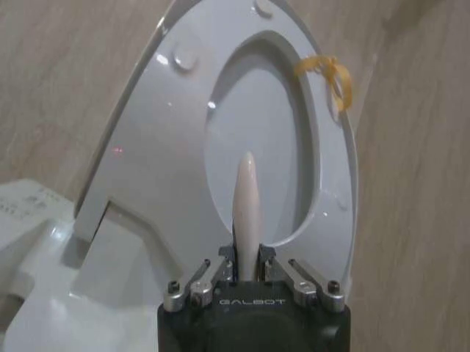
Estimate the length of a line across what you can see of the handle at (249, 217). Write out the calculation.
Real size ≈ 2.3 cm
Edge pixels: (233, 217), (261, 217)
Size in the image = 261 − 233 = 28 px
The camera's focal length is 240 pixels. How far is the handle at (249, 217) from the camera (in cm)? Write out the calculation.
Distance = focal length × real size ÷ size in the image = 240 × 2.3 ÷ 28 = 19.7 cm
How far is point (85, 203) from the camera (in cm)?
27.5
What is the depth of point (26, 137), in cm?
52.1
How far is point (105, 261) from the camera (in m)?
0.285
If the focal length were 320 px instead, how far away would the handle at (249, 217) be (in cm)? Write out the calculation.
Distance = focal length × real size ÷ size in the image = 320 × 2.3 ÷ 28 = 26.3 cm
